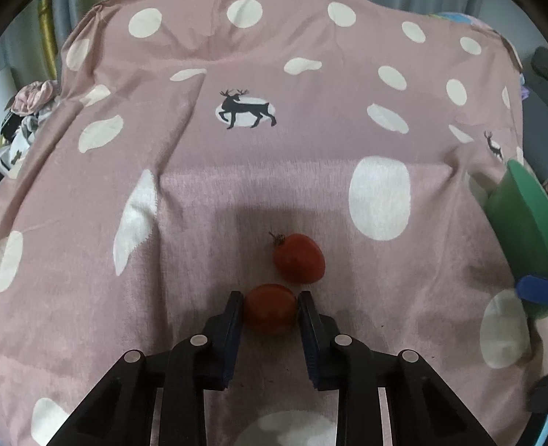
Query: How far off is pixel (192, 195) from whoever took this picture, in centimeters?
Result: 13.7 centimeters
Query: Give me the range from the camera to pixel (155, 228). [centimeters]
Result: 12.1 centimeters
Query: Measure the straight-line distance from pixel (297, 104) to pixel (155, 228). [centimeters]
Result: 22.4 centimeters
Query: How much distance separates the camera from pixel (179, 263), in centimeters?
Result: 12.3 centimeters
